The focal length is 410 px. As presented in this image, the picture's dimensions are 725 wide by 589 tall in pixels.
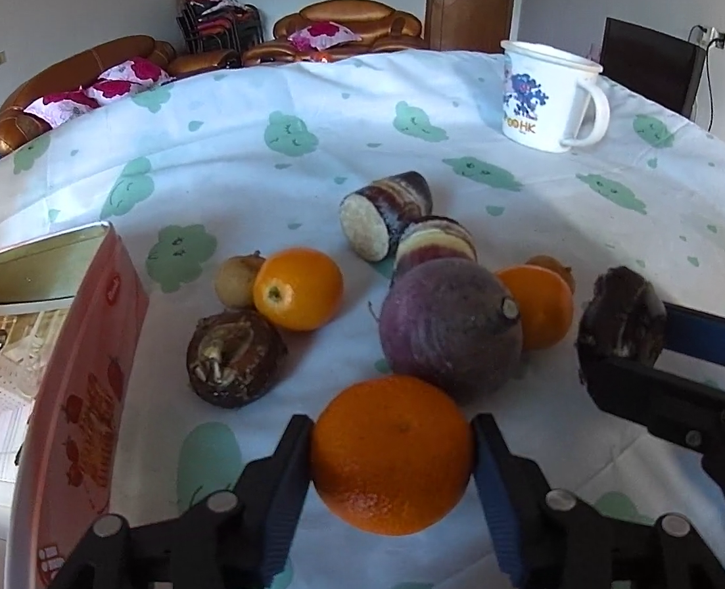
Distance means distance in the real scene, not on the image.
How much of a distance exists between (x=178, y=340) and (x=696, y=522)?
23.5cm

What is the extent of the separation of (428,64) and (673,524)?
0.44m

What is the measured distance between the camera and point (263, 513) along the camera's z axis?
0.07m

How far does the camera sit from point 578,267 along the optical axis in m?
0.20

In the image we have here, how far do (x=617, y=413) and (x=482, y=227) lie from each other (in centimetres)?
14.9

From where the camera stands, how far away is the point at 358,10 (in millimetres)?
3008

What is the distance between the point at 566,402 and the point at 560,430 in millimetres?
14

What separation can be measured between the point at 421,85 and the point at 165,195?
0.27m

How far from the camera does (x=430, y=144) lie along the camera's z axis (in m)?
0.33

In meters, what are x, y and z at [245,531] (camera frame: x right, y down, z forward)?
(-0.025, 0.047, 0.069)

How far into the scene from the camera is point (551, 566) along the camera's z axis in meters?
0.06

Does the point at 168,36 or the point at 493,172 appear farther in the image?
the point at 168,36

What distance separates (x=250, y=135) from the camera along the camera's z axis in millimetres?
329

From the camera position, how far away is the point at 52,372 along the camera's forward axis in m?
0.10

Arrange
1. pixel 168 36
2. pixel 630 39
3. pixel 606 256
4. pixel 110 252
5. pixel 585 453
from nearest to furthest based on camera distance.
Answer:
pixel 585 453 < pixel 110 252 < pixel 606 256 < pixel 630 39 < pixel 168 36

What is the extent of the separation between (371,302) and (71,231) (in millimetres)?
157

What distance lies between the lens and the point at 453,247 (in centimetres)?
16.4

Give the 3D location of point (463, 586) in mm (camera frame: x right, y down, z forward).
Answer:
(29, 88, 95)

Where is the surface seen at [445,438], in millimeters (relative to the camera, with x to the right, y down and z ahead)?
(21, 37, 98)

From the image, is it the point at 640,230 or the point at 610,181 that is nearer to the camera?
the point at 640,230

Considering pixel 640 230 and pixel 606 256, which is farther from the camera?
pixel 640 230

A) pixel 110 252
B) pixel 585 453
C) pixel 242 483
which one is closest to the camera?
pixel 242 483

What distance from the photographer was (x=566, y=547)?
5.6 cm
